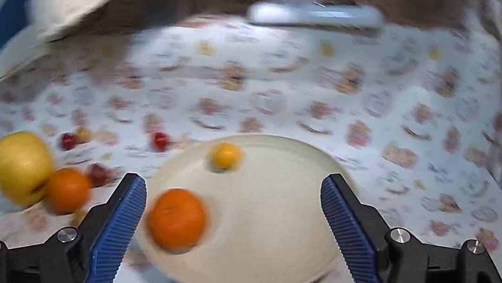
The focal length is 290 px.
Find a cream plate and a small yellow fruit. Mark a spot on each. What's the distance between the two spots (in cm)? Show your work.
Cream plate: pixel (269, 241), depth ≈ 21.6 cm
Small yellow fruit: pixel (225, 155), depth ≈ 29.8 cm
Difference across the image ≈ 7.1 cm
Depth difference = 29.8 - 21.6 = 8.2 cm
Distance = √(difference across the image² + depth difference²) = √(7.1² + 8.2²) = 10.8 cm
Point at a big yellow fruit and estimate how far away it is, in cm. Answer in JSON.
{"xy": [21, 164], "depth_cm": 22.9}
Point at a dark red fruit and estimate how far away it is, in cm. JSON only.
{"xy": [67, 141], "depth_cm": 36.2}
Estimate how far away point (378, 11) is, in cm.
25.2
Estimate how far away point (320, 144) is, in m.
0.332
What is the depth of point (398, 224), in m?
0.218
